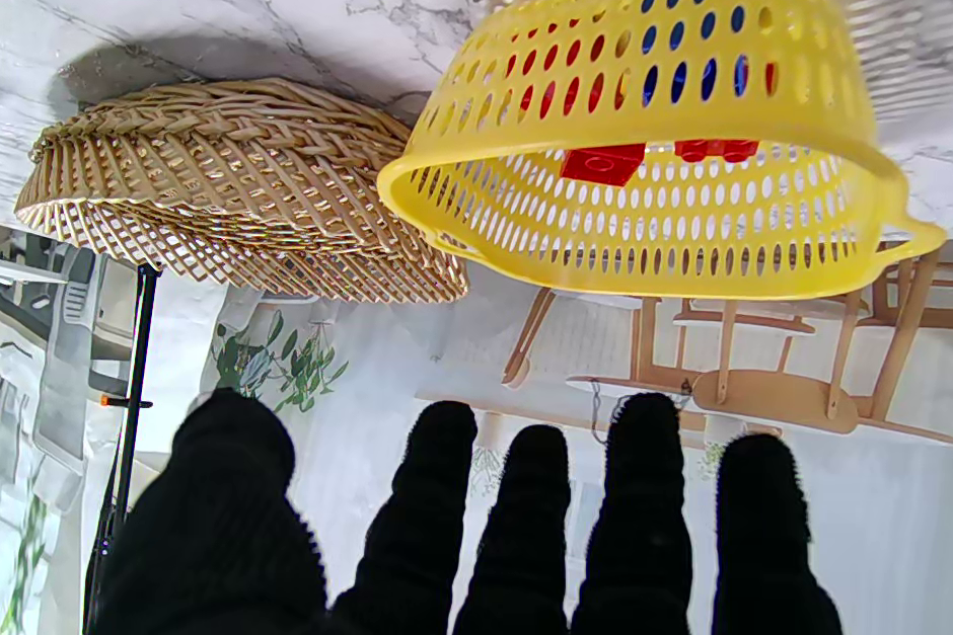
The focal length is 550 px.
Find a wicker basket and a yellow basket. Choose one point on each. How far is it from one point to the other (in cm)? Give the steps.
Wicker basket: at (241, 182), depth ≈ 24.3 cm
Yellow basket: at (666, 179), depth ≈ 26.6 cm
Offset across the image ≈ 19.5 cm
Depth offset = 26.6 − 24.3 = 2.3 cm
Total distance = √(offset across the image² + depth offset²) = √(19.5² + 2.3²) = 19.6 cm
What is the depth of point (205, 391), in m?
1.110
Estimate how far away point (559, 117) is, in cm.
14.2
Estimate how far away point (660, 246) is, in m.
0.276
